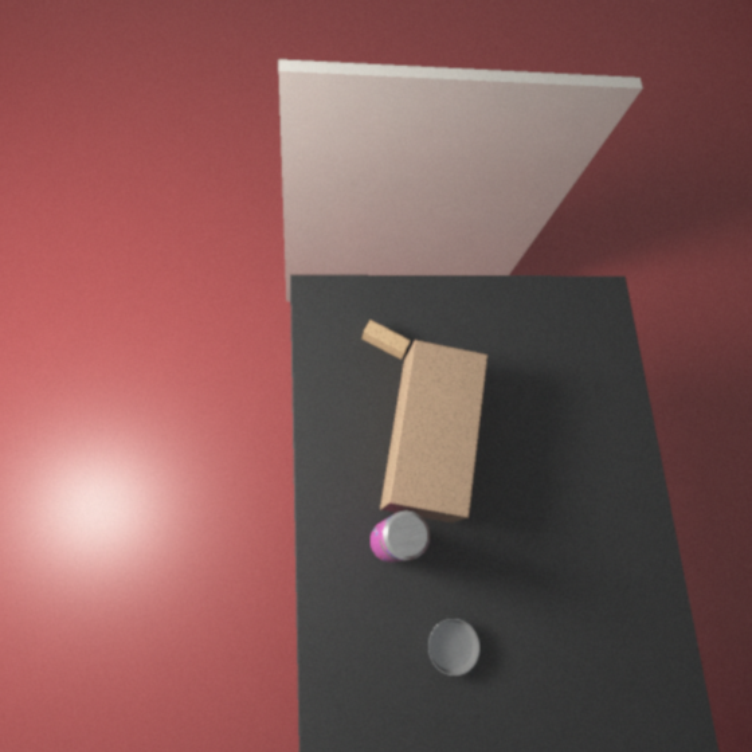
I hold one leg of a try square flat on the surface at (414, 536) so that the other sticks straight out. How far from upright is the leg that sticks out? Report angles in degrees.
0
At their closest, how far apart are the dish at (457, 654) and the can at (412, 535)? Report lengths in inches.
3.5
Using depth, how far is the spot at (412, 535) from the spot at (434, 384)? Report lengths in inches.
7.9
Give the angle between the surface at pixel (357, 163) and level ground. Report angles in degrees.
90
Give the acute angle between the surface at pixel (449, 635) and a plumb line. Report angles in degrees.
90
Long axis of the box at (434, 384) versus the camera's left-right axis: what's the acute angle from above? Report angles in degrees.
80
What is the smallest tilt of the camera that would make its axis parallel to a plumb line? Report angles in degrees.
19
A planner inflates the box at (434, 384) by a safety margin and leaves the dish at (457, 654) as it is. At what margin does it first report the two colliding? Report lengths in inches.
4.7
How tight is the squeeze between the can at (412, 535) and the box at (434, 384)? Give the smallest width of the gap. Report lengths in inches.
0.4
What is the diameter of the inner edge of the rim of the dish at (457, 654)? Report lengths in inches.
2.5
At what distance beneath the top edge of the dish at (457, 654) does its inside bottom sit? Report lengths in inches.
0.6
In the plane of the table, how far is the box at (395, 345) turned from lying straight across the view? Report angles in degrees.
27
